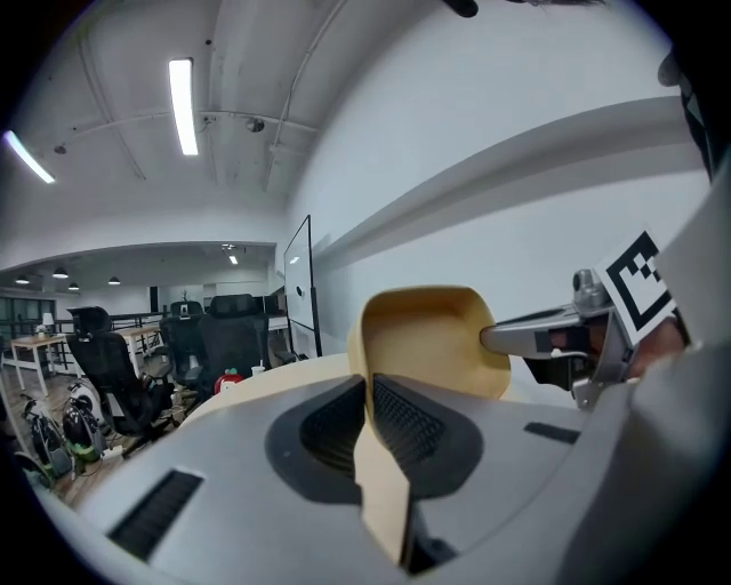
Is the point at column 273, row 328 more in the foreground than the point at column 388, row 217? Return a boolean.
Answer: False
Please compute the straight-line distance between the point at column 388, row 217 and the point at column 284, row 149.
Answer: About 6.7 feet.
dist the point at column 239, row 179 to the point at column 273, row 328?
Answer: About 8.7 feet.
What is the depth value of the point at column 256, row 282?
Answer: About 15.7 feet.
